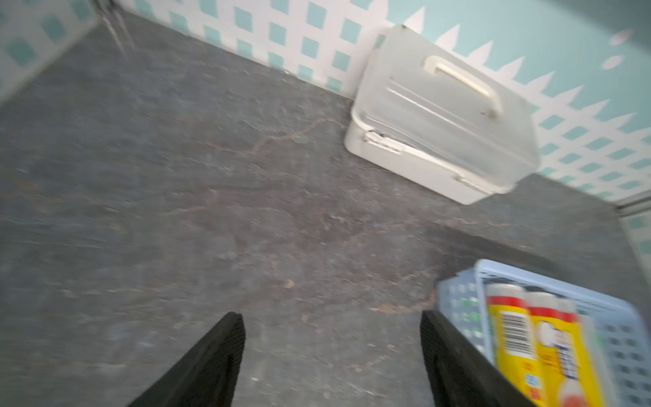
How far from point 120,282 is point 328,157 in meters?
0.29

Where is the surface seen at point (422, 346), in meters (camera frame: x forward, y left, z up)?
(0.091, -0.038, -0.055)

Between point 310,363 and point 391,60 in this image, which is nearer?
point 310,363

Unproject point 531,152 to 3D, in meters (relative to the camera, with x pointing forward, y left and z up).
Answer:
(0.308, -0.277, 0.058)

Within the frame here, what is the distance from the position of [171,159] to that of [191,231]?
0.10 meters

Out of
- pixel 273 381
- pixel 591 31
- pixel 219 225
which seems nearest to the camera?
pixel 273 381

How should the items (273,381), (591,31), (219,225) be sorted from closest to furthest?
(273,381), (219,225), (591,31)

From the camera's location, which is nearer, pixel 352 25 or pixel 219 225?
pixel 219 225

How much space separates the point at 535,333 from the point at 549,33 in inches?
15.54

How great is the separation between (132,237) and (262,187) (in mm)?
154

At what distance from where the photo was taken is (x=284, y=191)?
1.079 ft

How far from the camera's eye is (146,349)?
21.9 centimetres

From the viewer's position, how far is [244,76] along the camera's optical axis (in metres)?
0.40

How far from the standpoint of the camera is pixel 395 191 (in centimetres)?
38.2

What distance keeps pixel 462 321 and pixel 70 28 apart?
685mm

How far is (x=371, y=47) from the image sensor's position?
0.40m

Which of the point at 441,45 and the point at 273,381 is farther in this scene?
the point at 441,45

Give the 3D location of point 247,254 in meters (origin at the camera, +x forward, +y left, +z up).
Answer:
(0.279, 0.099, -0.065)

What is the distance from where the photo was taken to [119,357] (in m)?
0.21

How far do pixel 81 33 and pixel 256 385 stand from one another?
535 millimetres

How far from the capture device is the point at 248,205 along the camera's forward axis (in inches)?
12.04

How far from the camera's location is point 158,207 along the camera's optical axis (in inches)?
10.82

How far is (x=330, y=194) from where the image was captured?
34.6 centimetres
